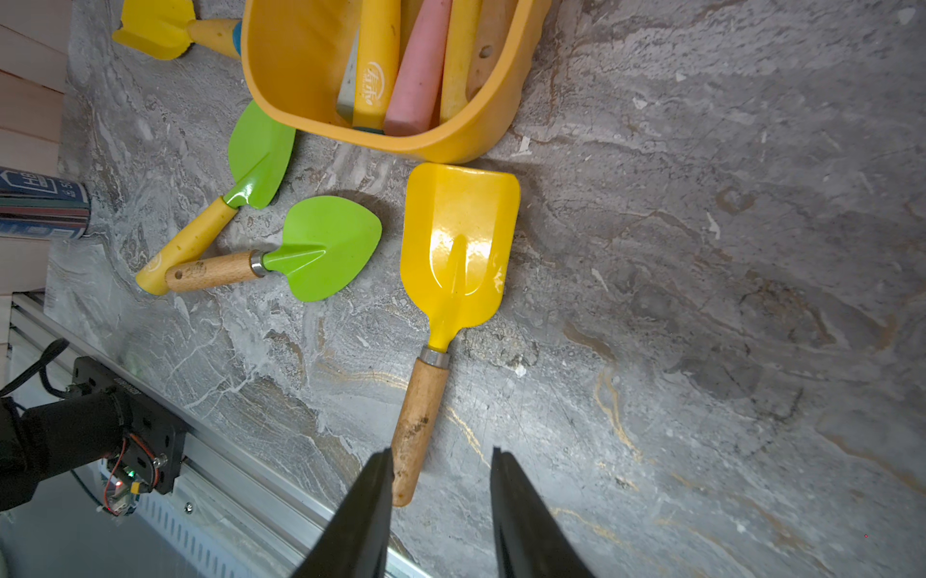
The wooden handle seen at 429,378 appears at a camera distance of 19 centimeters.
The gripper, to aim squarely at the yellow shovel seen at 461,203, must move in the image up.
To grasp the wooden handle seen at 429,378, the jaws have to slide left.
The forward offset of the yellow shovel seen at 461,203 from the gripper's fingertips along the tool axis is 13 centimeters.
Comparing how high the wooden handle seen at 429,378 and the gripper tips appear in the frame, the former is higher.
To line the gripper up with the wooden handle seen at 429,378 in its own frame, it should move 1 centimeter left and 4 centimeters down.
